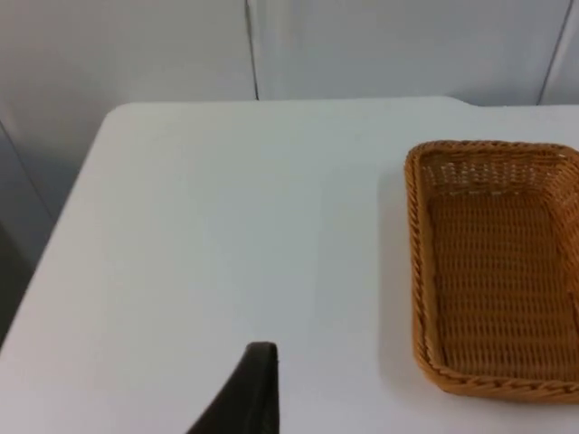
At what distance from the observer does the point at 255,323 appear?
538 millimetres

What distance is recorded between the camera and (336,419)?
1.548 feet

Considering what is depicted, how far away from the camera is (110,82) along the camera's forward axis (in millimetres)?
777

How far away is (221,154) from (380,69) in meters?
0.24

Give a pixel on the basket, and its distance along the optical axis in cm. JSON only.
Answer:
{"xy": [492, 268], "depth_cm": 55.7}

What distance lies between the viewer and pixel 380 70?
751 millimetres

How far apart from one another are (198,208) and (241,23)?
0.25 metres

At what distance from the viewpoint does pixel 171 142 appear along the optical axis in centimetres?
73.0

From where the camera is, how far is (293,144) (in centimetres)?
72.0

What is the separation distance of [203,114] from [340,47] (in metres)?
0.21

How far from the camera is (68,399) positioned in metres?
0.49

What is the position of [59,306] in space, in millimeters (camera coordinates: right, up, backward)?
(-233, -80, -559)

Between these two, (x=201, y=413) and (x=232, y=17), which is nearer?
(x=201, y=413)

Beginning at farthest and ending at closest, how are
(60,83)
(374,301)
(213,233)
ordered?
(60,83) > (213,233) > (374,301)

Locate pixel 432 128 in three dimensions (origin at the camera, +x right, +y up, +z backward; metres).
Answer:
(0.183, 0.129, -0.729)

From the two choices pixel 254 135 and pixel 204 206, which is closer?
pixel 204 206

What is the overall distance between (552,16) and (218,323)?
1.794 feet

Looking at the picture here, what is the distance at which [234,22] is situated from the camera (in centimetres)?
70.4
